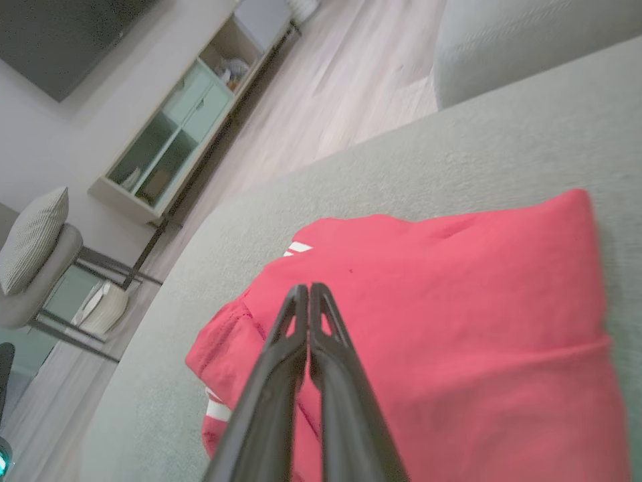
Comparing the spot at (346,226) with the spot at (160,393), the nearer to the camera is the spot at (346,226).
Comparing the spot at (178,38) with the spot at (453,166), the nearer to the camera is the spot at (453,166).
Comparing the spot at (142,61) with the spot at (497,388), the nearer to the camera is the spot at (497,388).
